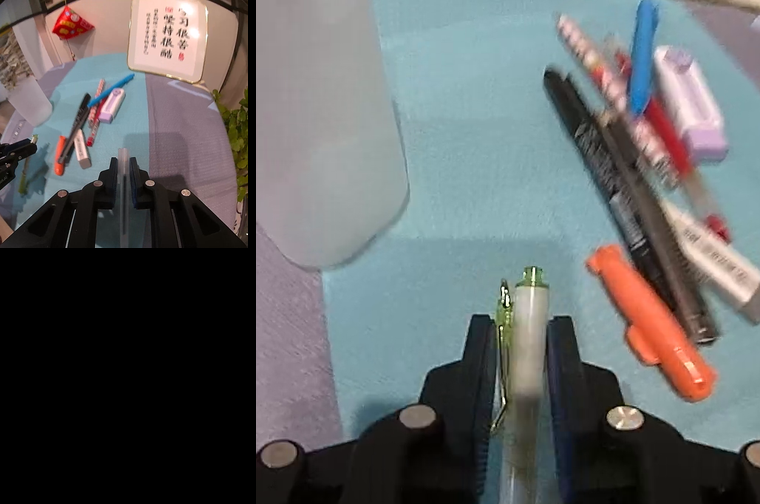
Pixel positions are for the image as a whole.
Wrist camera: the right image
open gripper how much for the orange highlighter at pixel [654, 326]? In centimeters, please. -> 1.8 centimeters
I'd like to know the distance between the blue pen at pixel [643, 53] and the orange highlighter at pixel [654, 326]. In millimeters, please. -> 150 millimeters
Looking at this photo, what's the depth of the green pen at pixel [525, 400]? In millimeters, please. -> 118 millimeters
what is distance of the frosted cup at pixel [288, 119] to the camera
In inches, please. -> 4.3 inches
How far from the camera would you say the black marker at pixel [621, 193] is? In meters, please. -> 0.184 meters
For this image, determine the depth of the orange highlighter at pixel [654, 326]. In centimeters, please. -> 15.0 centimeters
